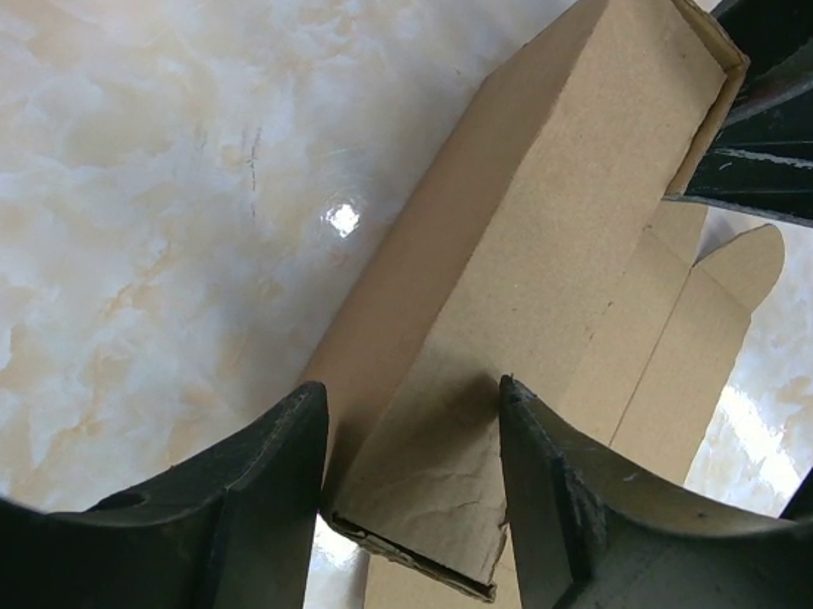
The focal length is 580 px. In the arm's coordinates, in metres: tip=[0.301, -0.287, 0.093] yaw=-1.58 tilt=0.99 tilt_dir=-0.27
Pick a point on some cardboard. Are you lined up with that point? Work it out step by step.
Cardboard: pixel (653, 372)
Spot straight below the gripper: (410, 395)
Gap right in the image ≈ 0.157 m
Gap up in the image ≈ 0.002 m
Image right, in the arm's axes = (cos(yaw), sin(yaw)) = (cos(-1.58), sin(-1.58)) = (-0.009, -1.000)
Image up, in the arm's axes = (-sin(yaw), cos(yaw)) = (1.000, -0.009)
Move = gap right × image right + gap up × image up = 0.157 × (-0.009, -1.000) + 0.002 × (1.000, -0.009) = (0.001, -0.157) m
Target = tip + move = (0.301, -0.287) + (0.001, -0.157) = (0.302, -0.444) m
Length of the move = √(0.001² + (-0.157)²) = 0.157 m
Lined up (within 0.02 m)? 0.157 ≥ 0.02, so no
